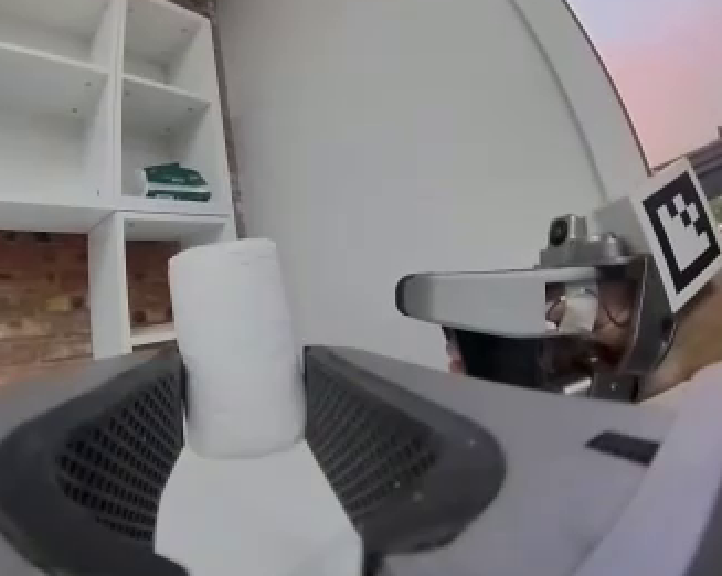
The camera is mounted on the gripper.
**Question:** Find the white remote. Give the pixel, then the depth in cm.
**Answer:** No white remote in view, so I can't say.

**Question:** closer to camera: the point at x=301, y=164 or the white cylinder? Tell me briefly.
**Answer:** The white cylinder is closer.

